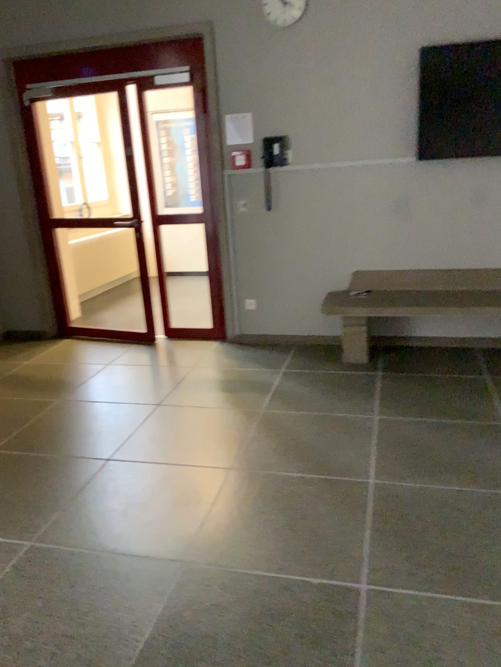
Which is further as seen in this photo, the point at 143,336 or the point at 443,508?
the point at 143,336

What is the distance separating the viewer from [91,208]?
16.1ft

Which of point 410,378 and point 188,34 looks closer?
point 410,378

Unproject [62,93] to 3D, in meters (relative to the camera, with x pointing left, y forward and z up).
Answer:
(1.52, 4.48, 1.89)

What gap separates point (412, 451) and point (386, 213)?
6.54 feet

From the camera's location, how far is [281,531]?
89.4 inches

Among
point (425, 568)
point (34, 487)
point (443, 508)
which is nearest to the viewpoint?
point (425, 568)

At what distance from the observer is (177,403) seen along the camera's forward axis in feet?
11.7

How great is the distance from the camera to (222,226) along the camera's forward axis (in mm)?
4469

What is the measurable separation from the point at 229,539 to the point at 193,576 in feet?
0.78

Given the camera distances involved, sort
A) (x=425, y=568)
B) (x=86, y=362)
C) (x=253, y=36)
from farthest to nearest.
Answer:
(x=86, y=362) → (x=253, y=36) → (x=425, y=568)

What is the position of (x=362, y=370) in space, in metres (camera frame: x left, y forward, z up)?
(-0.80, 3.91, -0.31)

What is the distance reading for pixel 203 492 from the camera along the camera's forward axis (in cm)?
258

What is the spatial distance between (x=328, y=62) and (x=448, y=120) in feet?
3.07

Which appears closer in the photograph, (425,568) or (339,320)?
(425,568)

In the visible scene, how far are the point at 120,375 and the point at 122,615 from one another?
7.68ft

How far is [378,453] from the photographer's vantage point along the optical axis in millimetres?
2807

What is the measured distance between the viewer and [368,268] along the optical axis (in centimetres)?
427

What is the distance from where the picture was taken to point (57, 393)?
12.5ft

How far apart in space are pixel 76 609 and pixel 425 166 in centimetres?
350

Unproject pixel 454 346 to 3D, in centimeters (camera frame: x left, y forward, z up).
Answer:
(-154, 416, -15)

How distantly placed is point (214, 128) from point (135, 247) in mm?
1189

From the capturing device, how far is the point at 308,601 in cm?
190
